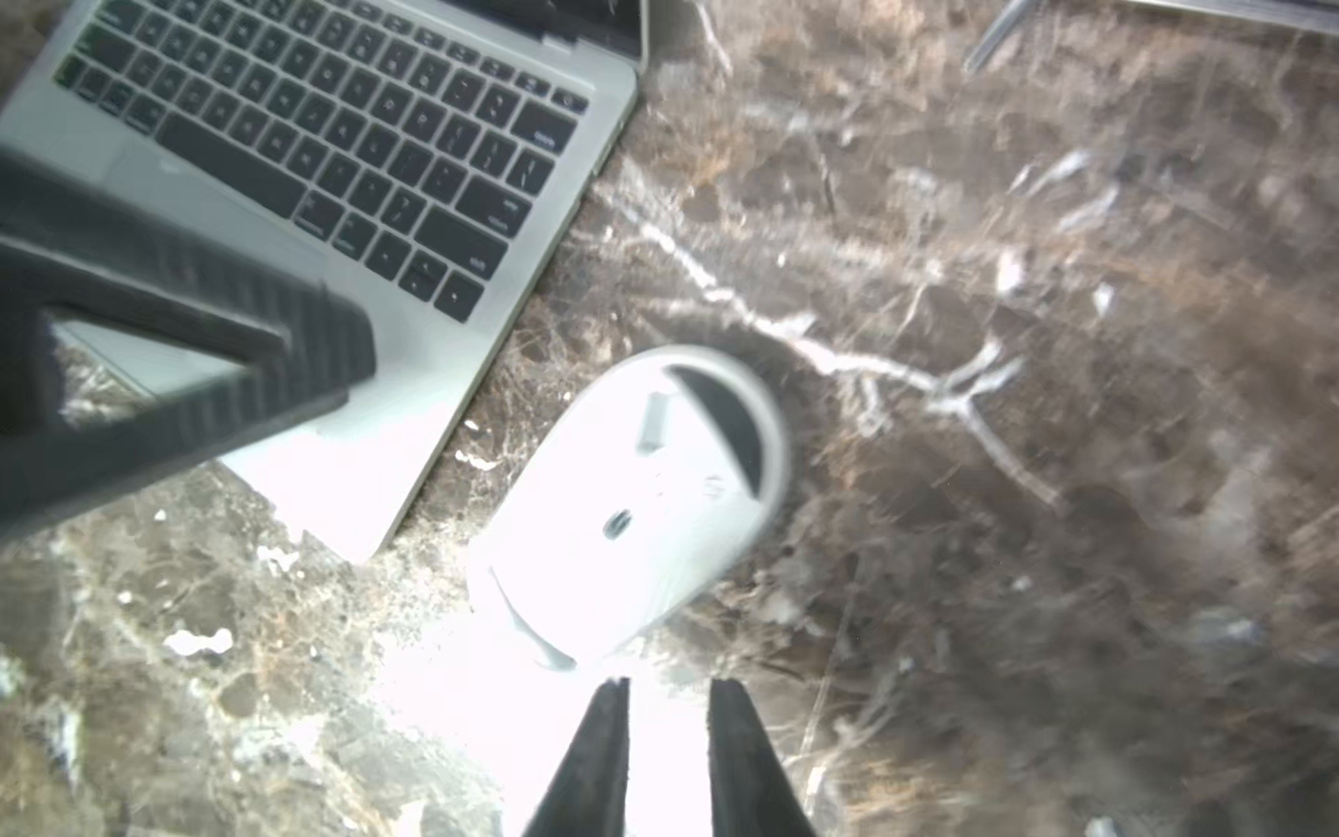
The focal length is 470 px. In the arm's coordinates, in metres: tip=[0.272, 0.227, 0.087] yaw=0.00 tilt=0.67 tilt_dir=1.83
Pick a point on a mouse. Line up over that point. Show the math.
Mouse: at (644, 498)
Where the gripper would land: (705, 625)
Error right in the image ~ -0.014 m
Error up in the image ~ 0.039 m
Image right, in the arm's axes = (cos(yaw), sin(yaw)) = (cos(0.00), sin(0.00)) = (1.000, 0.000)
Image up, in the arm's axes = (-sin(yaw), cos(yaw)) = (0.000, 1.000)
Move = error right * image right + error up * image up = -0.014 * (1.000, 0.000) + 0.039 * (0.000, 1.000) = (-0.014, 0.039) m
Goal = tip + move = (0.272, 0.227) + (-0.014, 0.039) = (0.258, 0.266) m
Length of the move = sqrt((-0.014)**2 + 0.039**2) = 0.041 m
Lined up to begin with (within 0.02 m)? 0.041 >= 0.02, so no
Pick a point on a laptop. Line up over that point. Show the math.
Laptop: at (379, 144)
Where the gripper would land: (705, 625)
Error right in the image ~ -0.139 m
Error up in the image ~ 0.182 m
Image right, in the arm's axes = (cos(yaw), sin(yaw)) = (cos(0.00), sin(0.00)) = (1.000, 0.000)
Image up, in the arm's axes = (-sin(yaw), cos(yaw)) = (0.000, 1.000)
Move = error right * image right + error up * image up = -0.139 * (1.000, 0.000) + 0.182 * (0.000, 1.000) = (-0.139, 0.182) m
Goal = tip + move = (0.272, 0.227) + (-0.139, 0.182) = (0.133, 0.409) m
Length of the move = sqrt((-0.139)**2 + 0.182**2) = 0.229 m
Lined up to begin with (within 0.02 m)? 0.229 >= 0.02, so no
